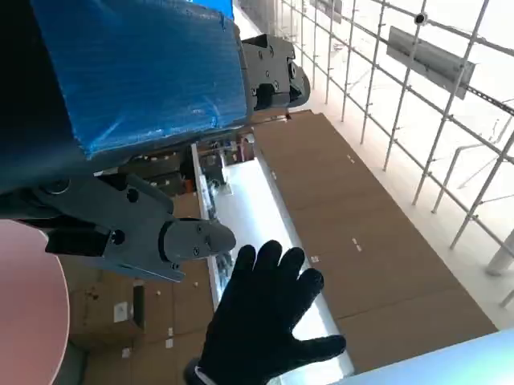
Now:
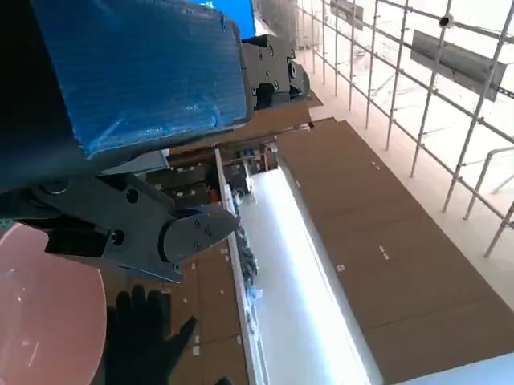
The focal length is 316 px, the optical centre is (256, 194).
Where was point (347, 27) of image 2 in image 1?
[326, 20]
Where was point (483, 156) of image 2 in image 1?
[452, 152]
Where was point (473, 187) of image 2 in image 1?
[441, 181]
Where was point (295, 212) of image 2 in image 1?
[271, 204]
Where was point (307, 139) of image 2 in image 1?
[285, 130]
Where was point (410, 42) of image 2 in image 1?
[387, 38]
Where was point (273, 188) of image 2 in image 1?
[249, 179]
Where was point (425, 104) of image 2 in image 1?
[399, 100]
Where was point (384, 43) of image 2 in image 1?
[361, 38]
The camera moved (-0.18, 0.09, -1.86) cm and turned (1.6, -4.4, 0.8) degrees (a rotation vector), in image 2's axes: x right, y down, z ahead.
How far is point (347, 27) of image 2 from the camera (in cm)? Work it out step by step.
Match in image 1: (326, 20)
Lens distortion: small
Without the rotation = (326, 20) rotated by (-1.6, 4.4, -0.8) degrees = (348, 27)
Disparity in x = 348 - 347 = 1 px, too small to triangulate
Estimated depth: about 431.3 cm
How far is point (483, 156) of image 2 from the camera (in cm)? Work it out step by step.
Match in image 1: (452, 152)
Lens distortion: small
Without the rotation = (452, 152) rotated by (-1.6, 4.4, -0.8) degrees = (486, 156)
Disparity in x = 486 - 483 = 3 px, too small to triangulate
Estimated depth: about 274.2 cm
